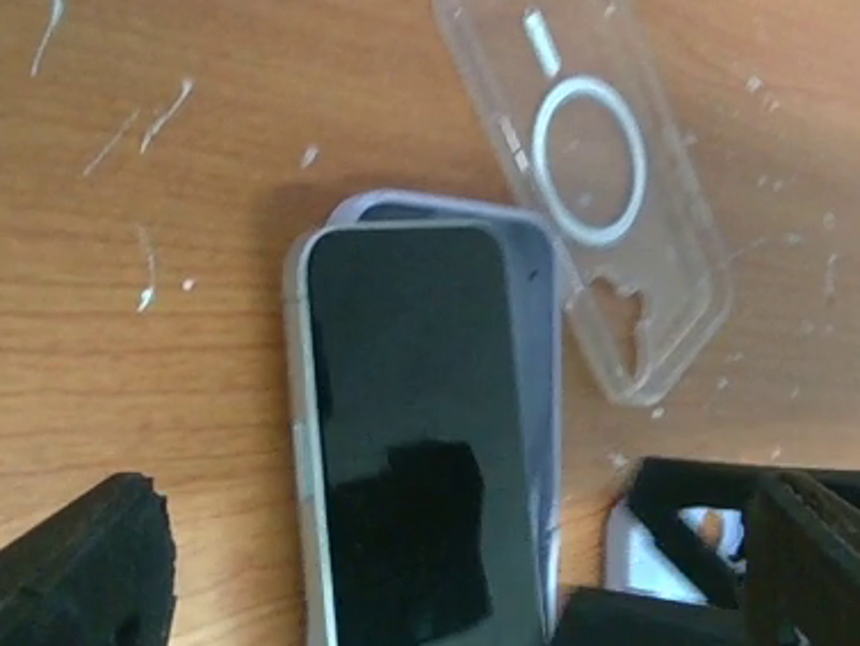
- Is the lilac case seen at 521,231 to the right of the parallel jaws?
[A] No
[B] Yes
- B
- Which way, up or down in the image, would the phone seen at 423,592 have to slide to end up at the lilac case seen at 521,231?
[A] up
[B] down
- A
